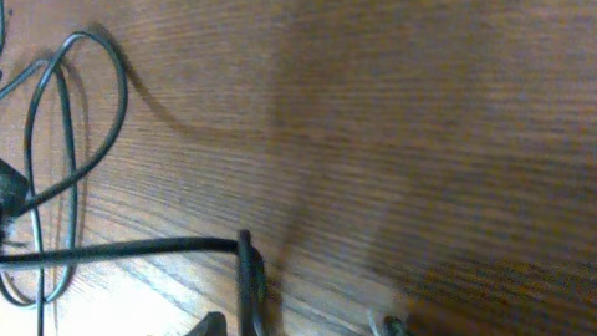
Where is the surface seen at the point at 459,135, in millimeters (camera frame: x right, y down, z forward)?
(35, -7, 88)

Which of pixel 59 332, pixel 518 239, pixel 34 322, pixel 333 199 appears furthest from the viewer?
pixel 34 322

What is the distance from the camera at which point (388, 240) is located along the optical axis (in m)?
0.099

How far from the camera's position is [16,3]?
10.56 inches

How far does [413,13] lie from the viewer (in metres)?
0.095

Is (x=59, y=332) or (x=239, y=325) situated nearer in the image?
(x=239, y=325)

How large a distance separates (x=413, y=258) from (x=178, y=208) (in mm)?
95

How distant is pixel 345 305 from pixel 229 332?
0.051 m

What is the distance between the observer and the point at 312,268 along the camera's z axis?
114 mm

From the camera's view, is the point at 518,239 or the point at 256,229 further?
the point at 256,229

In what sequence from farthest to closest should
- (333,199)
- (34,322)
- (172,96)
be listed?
(34,322)
(172,96)
(333,199)

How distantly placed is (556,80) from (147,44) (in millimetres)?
148

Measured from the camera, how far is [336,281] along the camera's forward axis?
109mm

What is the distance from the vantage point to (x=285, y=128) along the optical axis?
120 millimetres

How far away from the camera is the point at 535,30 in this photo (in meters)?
0.079

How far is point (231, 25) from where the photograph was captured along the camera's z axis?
135mm

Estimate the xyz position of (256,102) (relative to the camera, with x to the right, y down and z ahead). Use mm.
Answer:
(-13, -20, 128)

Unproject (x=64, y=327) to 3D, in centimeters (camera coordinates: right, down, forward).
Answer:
(-13.4, 9.1, 22.7)

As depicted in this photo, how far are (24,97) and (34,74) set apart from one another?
0.87 inches

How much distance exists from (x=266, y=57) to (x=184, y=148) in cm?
5.0

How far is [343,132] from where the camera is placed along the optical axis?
107 millimetres

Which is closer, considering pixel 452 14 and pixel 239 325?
pixel 452 14

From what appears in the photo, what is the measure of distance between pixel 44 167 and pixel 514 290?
0.254 metres
